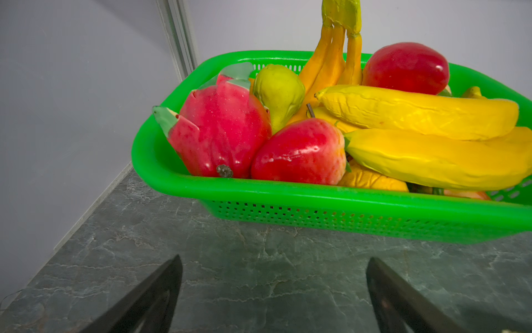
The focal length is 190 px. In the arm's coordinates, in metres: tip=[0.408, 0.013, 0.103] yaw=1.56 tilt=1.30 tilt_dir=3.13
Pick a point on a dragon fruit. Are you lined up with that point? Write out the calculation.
Dragon fruit: at (219, 131)
Going straight down, the gripper lands at: (266, 315)
Gap right in the picture ≈ -0.036 m
Gap up in the picture ≈ 0.083 m
Picture right, in the arm's axes = (cos(yaw), sin(yaw)) = (cos(1.56), sin(1.56)) = (0.011, 1.000)
Picture up, in the arm's axes = (-sin(yaw), cos(yaw)) = (-1.000, 0.011)
Move = gap right × picture right + gap up × picture up = -0.036 × (0.011, 1.000) + 0.083 × (-1.000, 0.011) = (-0.083, -0.035) m
Target = tip + move = (0.408, 0.013) + (-0.083, -0.035) = (0.325, -0.022) m
Length of the move = √((-0.083)² + (-0.035)²) = 0.090 m
Lined up (within 0.02 m)? 0.090 ≥ 0.02, so no
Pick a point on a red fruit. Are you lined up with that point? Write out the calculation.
Red fruit: at (405, 66)
Going straight down, the gripper lands at: (266, 315)
Gap right in the picture ≈ 0.123 m
Gap up in the picture ≈ 0.141 m
Picture right, in the arm's axes = (cos(yaw), sin(yaw)) = (cos(1.56), sin(1.56)) = (0.011, 1.000)
Picture up, in the arm's axes = (-sin(yaw), cos(yaw)) = (-1.000, 0.011)
Move = gap right × picture right + gap up × picture up = 0.123 × (0.011, 1.000) + 0.141 × (-1.000, 0.011) = (-0.140, 0.125) m
Target = tip + move = (0.408, 0.013) + (-0.140, 0.125) = (0.268, 0.138) m
Length of the move = √((-0.140)² + 0.125²) = 0.188 m
Lined up (within 0.02 m)? 0.188 ≥ 0.02, so no
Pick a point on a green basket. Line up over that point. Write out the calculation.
Green basket: at (407, 215)
Going straight down, the gripper lands at: (266, 315)
Gap right in the picture ≈ 0.087 m
Gap up in the picture ≈ 0.029 m
Picture right, in the arm's axes = (cos(yaw), sin(yaw)) = (cos(1.56), sin(1.56)) = (0.011, 1.000)
Picture up, in the arm's axes = (-sin(yaw), cos(yaw)) = (-1.000, 0.011)
Move = gap right × picture right + gap up × picture up = 0.087 × (0.011, 1.000) + 0.029 × (-1.000, 0.011) = (-0.028, 0.087) m
Target = tip + move = (0.408, 0.013) + (-0.028, 0.087) = (0.380, 0.100) m
Length of the move = √((-0.028)² + 0.087²) = 0.091 m
Lined up already (within 0.02 m)? 0.091 ≥ 0.02, so no
